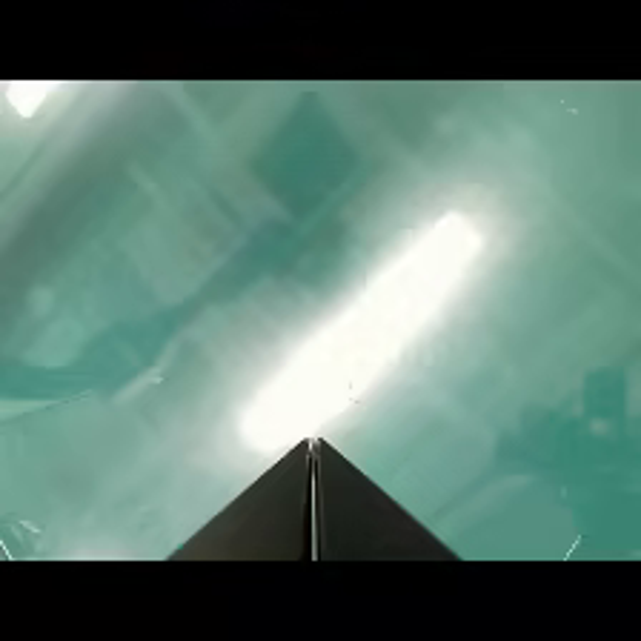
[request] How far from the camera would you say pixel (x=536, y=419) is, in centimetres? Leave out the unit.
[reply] 37
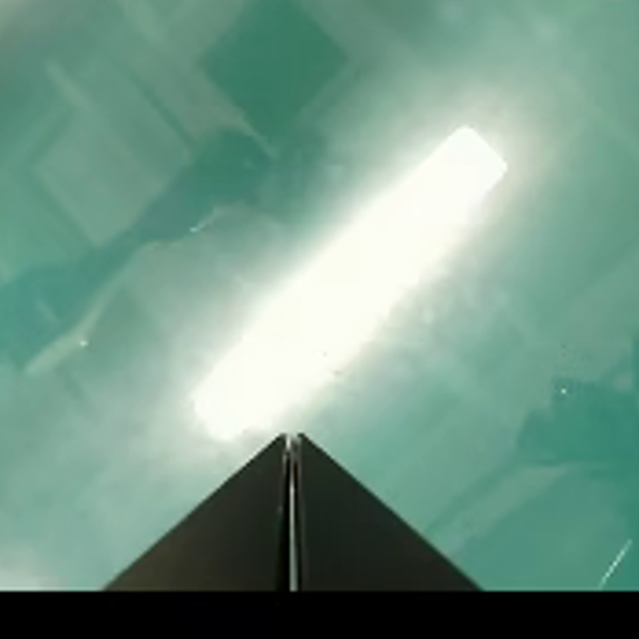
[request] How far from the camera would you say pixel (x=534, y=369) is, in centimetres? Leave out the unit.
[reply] 38
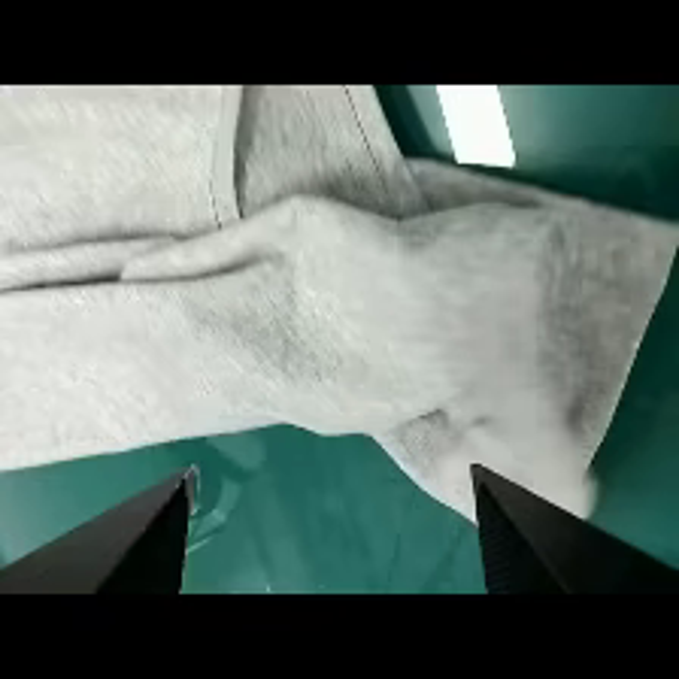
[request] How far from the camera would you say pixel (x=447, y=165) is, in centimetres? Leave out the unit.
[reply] 25
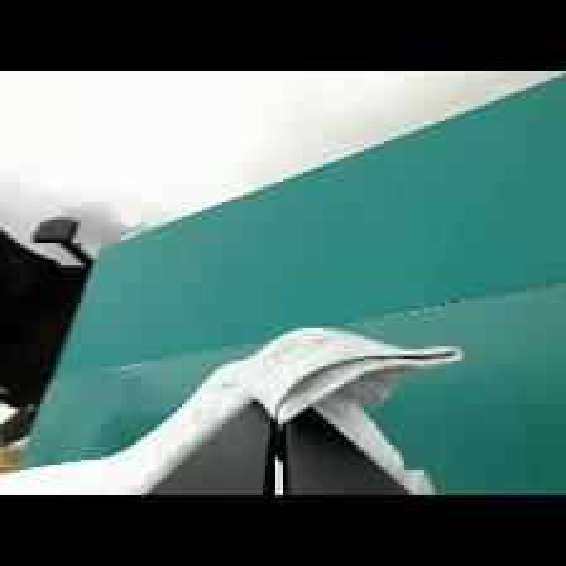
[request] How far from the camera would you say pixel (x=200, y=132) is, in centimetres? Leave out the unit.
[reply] 101
